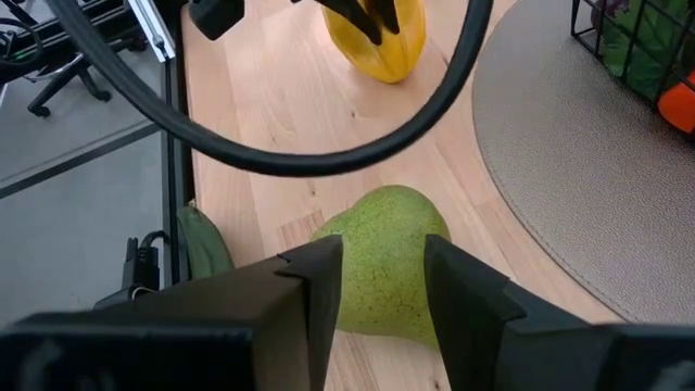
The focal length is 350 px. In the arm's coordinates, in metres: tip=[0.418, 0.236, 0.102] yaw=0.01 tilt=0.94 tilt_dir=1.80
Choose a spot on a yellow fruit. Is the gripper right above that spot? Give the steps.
Yellow fruit: at (387, 61)
Going straight down, the gripper lands at: (402, 298)
Error right in the picture: about 0.000 m
Error up in the picture: about 0.189 m
Picture right, in the arm's axes = (cos(yaw), sin(yaw)) = (cos(0.01), sin(0.01)) = (1.000, 0.010)
Picture up, in the arm's axes = (-sin(yaw), cos(yaw)) = (-0.010, 1.000)
Move = error right * picture right + error up * picture up = 0.000 * (1.000, 0.010) + 0.189 * (-0.010, 1.000) = (-0.002, 0.189) m
Goal = tip + move = (0.418, 0.236) + (-0.002, 0.189) = (0.416, 0.425) m
Length of the move = sqrt((-0.002)^2 + 0.189^2) = 0.189 m
Lined up (within 0.02 m)? 0.189 >= 0.02, so no
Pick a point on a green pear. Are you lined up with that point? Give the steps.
Green pear: at (384, 226)
Going straight down, the gripper lands at: (402, 298)
Error right in the picture: about -0.004 m
Error up in the picture: about 0.029 m
Picture right, in the arm's axes = (cos(yaw), sin(yaw)) = (cos(0.01), sin(0.01)) = (1.000, 0.010)
Picture up, in the arm's axes = (-sin(yaw), cos(yaw)) = (-0.010, 1.000)
Move = error right * picture right + error up * picture up = -0.004 * (1.000, 0.010) + 0.029 * (-0.010, 1.000) = (-0.004, 0.029) m
Goal = tip + move = (0.418, 0.236) + (-0.004, 0.029) = (0.414, 0.265) m
Length of the move = sqrt((-0.004)^2 + 0.029^2) = 0.029 m
Lined up (within 0.02 m)? 0.029 >= 0.02, so no
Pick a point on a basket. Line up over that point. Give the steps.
Basket: at (637, 36)
Going straight down, the gripper lands at: (402, 298)
Error right in the picture: about 0.154 m
Error up in the picture: about 0.154 m
Picture right, in the arm's axes = (cos(yaw), sin(yaw)) = (cos(0.01), sin(0.01)) = (1.000, 0.010)
Picture up, in the arm's axes = (-sin(yaw), cos(yaw)) = (-0.010, 1.000)
Move = error right * picture right + error up * picture up = 0.154 * (1.000, 0.010) + 0.154 * (-0.010, 1.000) = (0.152, 0.156) m
Goal = tip + move = (0.418, 0.236) + (0.152, 0.156) = (0.570, 0.392) m
Length of the move = sqrt(0.152^2 + 0.156^2) = 0.218 m
Lined up already (within 0.02 m)? 0.218 >= 0.02, so no
